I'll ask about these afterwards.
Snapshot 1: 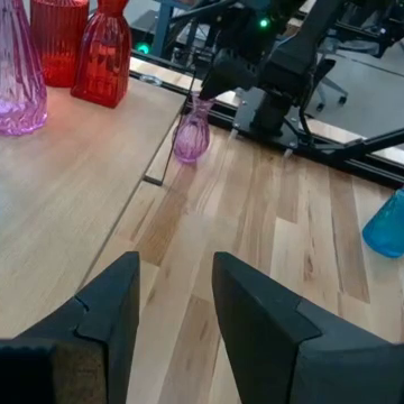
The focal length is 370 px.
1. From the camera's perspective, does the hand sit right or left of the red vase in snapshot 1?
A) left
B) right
B
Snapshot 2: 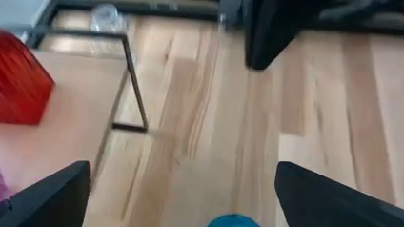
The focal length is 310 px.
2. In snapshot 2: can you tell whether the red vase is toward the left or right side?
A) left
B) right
A
